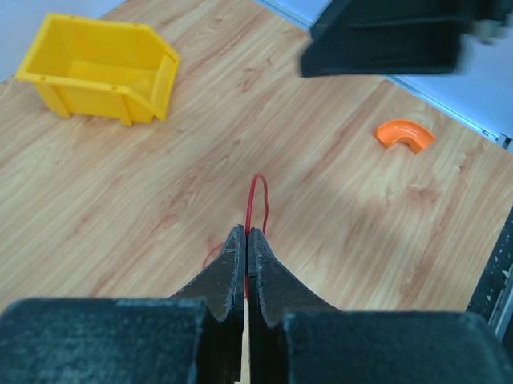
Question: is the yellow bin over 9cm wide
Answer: Yep

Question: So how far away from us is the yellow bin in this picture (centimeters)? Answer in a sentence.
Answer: It's 53.6cm away.

